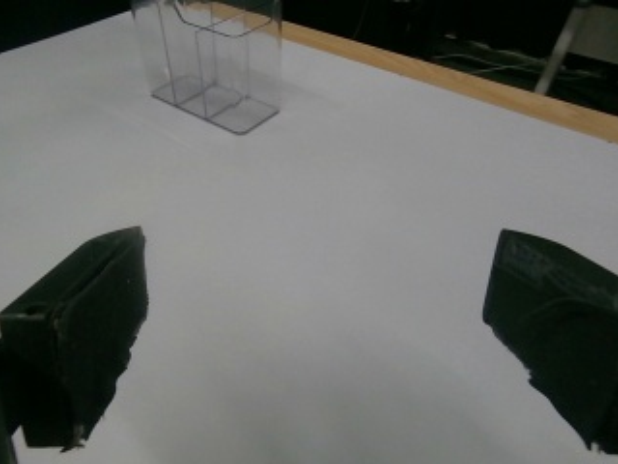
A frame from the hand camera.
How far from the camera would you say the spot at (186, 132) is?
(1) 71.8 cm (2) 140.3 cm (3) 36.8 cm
(3) 36.8 cm
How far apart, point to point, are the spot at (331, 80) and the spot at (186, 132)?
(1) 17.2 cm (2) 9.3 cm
(1) 17.2 cm
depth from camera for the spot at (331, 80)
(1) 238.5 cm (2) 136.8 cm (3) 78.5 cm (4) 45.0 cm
(4) 45.0 cm
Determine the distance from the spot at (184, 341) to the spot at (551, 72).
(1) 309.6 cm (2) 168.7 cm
(2) 168.7 cm
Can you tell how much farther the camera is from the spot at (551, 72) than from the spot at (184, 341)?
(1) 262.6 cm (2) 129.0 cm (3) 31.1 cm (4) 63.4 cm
(2) 129.0 cm
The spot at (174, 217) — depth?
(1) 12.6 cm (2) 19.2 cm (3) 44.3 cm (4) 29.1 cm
(4) 29.1 cm
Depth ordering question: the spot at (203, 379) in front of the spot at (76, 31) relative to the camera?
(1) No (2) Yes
(2) Yes
